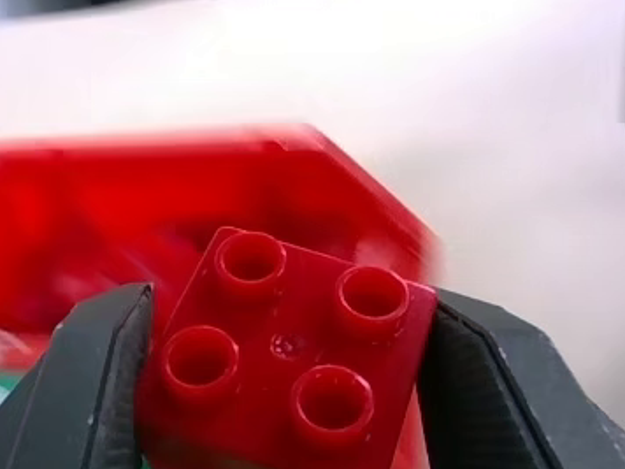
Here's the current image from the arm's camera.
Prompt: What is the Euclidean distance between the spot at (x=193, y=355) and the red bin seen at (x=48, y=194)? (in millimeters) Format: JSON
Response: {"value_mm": 224}

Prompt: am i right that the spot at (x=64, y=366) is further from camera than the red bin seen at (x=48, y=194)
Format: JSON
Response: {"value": false}

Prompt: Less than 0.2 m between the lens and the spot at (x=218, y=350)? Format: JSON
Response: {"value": true}

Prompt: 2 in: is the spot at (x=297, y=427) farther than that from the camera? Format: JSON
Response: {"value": true}

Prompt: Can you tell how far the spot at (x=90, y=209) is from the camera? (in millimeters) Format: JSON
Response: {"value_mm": 284}

